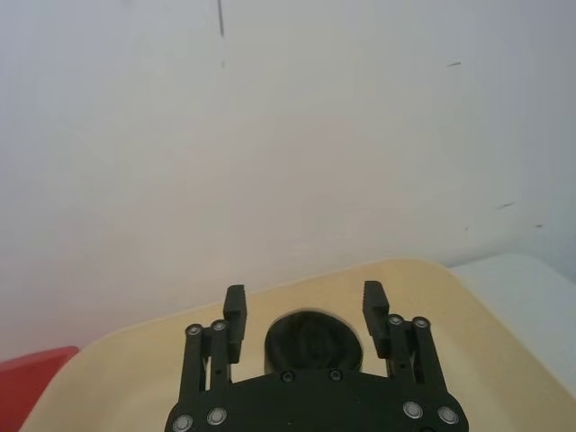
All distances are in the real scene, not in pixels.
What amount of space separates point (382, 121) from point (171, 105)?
0.708 ft

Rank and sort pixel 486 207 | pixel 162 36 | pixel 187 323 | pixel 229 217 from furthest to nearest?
pixel 486 207, pixel 229 217, pixel 187 323, pixel 162 36

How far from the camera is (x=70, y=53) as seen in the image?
1.027ft

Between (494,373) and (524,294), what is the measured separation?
0.150 m

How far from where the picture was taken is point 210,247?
0.404 meters

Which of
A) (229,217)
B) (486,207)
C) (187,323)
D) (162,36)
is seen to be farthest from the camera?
(486,207)

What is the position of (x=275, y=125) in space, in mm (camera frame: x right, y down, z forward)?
(-13, -91, 360)

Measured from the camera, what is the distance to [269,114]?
355mm

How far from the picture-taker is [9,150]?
0.337 m

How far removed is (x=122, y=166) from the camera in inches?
14.02

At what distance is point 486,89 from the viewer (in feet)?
1.240

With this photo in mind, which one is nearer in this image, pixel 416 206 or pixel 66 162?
pixel 66 162

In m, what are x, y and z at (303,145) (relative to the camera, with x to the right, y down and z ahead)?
(0.016, -0.073, 0.372)

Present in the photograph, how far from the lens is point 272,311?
0.358 metres

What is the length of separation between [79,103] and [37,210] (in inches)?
4.83

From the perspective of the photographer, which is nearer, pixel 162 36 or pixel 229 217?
pixel 162 36

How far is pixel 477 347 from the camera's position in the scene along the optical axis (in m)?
0.299

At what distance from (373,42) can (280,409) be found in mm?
342

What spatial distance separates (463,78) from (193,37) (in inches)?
10.86

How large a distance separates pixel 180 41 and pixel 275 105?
0.340 ft

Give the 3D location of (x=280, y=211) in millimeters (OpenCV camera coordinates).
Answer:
(-9, -5, 397)

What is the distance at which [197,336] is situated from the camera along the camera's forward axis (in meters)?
0.144

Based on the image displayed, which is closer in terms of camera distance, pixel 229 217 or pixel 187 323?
pixel 187 323
